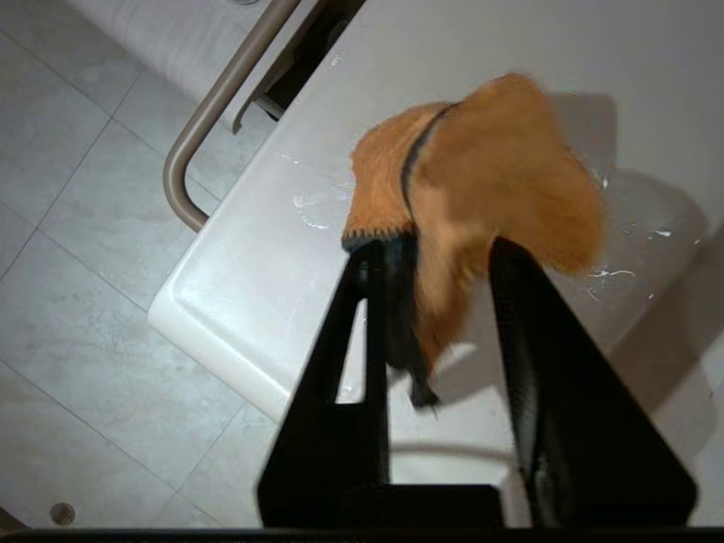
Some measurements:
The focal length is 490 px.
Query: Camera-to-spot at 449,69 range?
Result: About 25.6 cm
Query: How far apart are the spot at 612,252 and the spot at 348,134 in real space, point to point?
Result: About 15.6 cm
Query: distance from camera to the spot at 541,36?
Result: About 25.0 cm
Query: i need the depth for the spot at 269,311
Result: About 27.8 cm
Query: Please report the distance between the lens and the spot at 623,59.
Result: About 24.7 cm
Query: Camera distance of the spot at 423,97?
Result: About 25.8 cm
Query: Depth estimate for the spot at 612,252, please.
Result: About 25.7 cm
